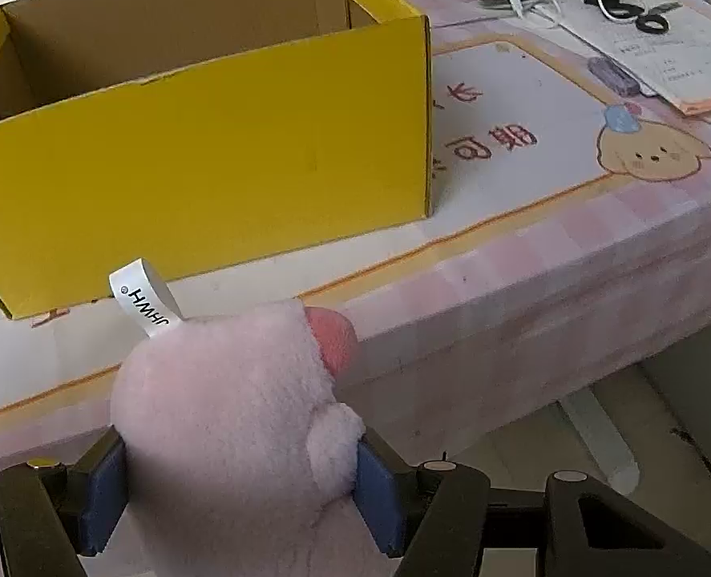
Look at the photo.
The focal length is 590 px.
Prompt: In terms of distance from the camera, does the spot at pixel (506,338) exceed the spot at pixel (589,454)? Format: JSON
Response: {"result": false}

Prompt: What's the camera's distance to the spot at pixel (422,541)? (in millimeters) Format: JSON
Response: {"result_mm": 74}

Prompt: What depth does the camera see the spot at pixel (553,507) at? (in millimeters) Format: JSON
Response: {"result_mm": 82}

Prompt: What is the distance between the camera and the spot at pixel (78,91)? (in millimeters) Format: JSON
Response: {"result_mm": 406}

Prompt: At what distance from the camera does the spot at pixel (279,239) appear? (in millimeters) Format: JSON
Response: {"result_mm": 304}

Prompt: Say the depth of the spot at pixel (507,247). (in millimeters) Format: JSON
Response: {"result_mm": 312}

